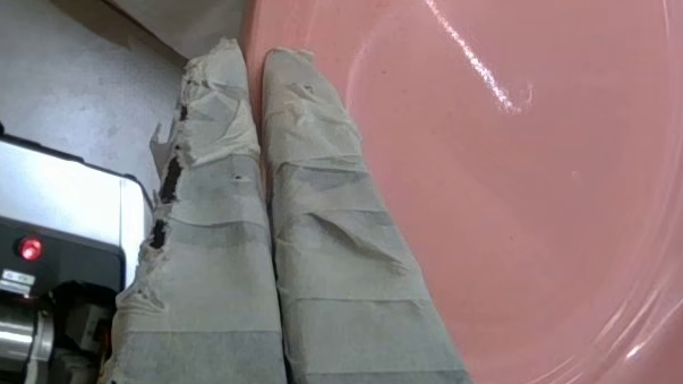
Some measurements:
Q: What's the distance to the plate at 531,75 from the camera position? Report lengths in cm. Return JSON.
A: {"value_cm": 20.3}
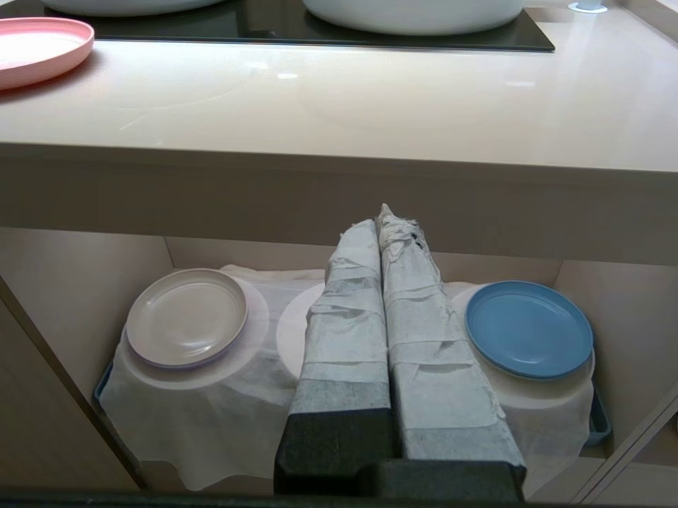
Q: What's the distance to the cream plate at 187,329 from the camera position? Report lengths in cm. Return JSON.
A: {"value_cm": 73.7}
